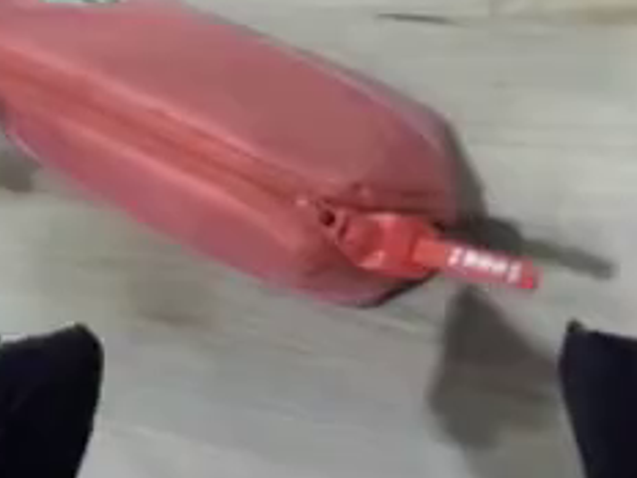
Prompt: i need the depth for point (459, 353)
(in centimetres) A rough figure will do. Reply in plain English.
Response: I'd estimate 38 centimetres.

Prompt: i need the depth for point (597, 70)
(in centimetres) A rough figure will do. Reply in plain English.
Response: I'd estimate 36 centimetres.

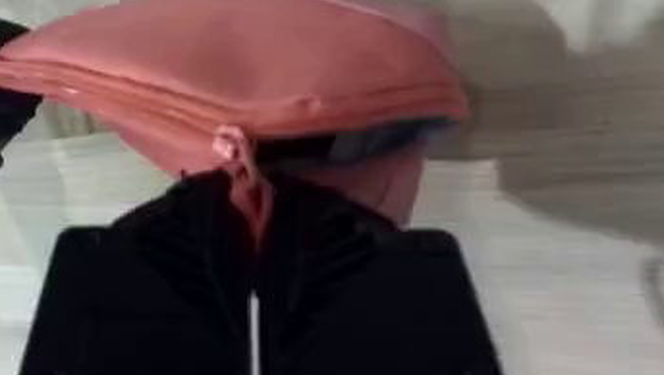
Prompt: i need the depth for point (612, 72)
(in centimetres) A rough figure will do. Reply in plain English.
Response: I'd estimate 28 centimetres.

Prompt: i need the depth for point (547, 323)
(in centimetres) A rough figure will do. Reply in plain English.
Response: I'd estimate 32 centimetres.

